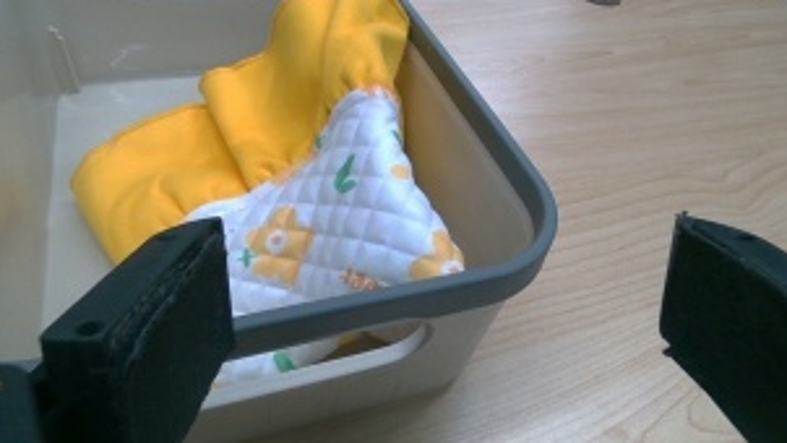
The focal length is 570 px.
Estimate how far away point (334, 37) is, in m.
0.233
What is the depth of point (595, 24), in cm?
51.0
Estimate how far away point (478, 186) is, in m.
0.229
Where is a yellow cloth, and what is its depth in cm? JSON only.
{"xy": [191, 157], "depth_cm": 26.0}
